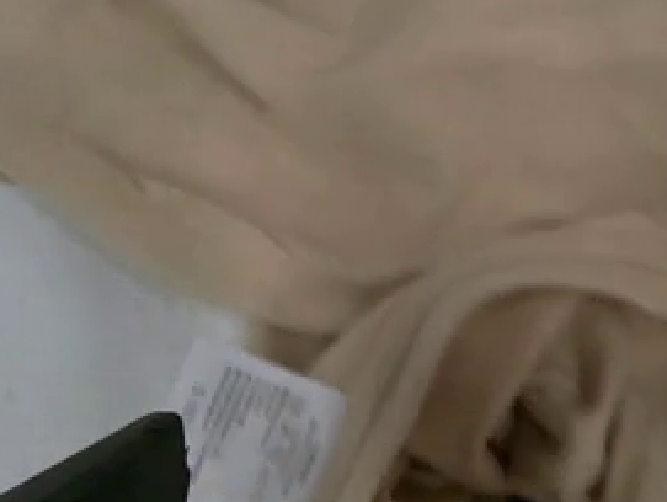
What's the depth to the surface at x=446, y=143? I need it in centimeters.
22.2
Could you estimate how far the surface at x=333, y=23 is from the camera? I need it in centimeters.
23.6
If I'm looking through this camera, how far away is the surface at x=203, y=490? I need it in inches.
7.6
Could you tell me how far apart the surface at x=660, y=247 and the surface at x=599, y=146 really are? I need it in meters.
0.032
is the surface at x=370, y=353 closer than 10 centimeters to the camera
No
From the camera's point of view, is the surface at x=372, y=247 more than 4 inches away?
Yes
